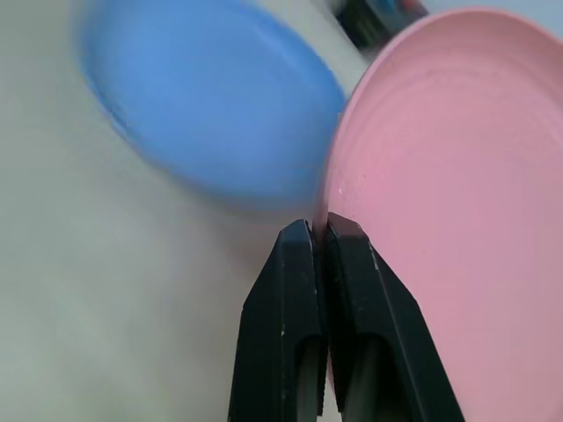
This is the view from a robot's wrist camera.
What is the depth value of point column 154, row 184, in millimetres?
Approximately 196 mm

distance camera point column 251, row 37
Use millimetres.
Approximately 296 mm

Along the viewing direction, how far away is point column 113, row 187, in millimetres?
Approximately 185 mm

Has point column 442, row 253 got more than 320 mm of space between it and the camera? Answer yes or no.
No

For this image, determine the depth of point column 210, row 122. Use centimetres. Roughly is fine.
Approximately 24 cm

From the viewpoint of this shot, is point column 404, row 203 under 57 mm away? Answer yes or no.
No

